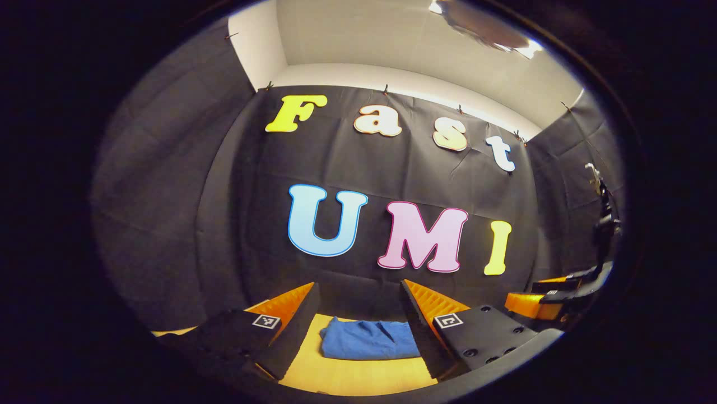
In camera coordinates, the surface at 284,160 has a depth of 0.756 m.
The range offset of the surface at 359,104 beyond the surface at 405,249 is 0.133 m.
The camera depth at the surface at 296,209 is 0.713 m.
From the surface at 405,249 to the surface at 241,253 it is 0.743 m.
The segment joining the surface at 284,160 and the surface at 461,243 has a length of 0.889 m.
The surface at 461,243 sits 0.658 m from the camera.
